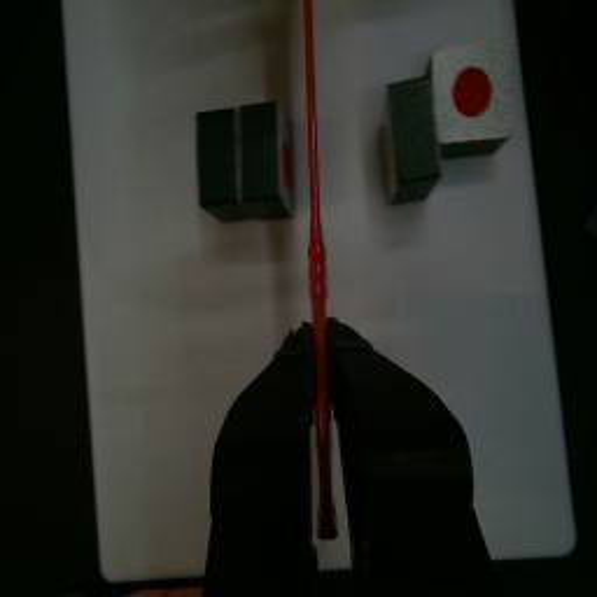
Prompt: Camera-wise, pixel [162, 276] or pixel [453, 472], which is closer?
Response: pixel [453, 472]

Prompt: How far away from the viewer does pixel [5, 437] sit?
Response: about 9.7 inches

Prompt: Please report the distance between the lens and pixel [579, 187].
Response: about 7.5 inches

Prompt: Let me know the depth of pixel [444, 248].
Response: about 8.0 inches

Prompt: Between pixel [346, 145] and pixel [423, 117], what's closest to the camera?
Response: pixel [423, 117]

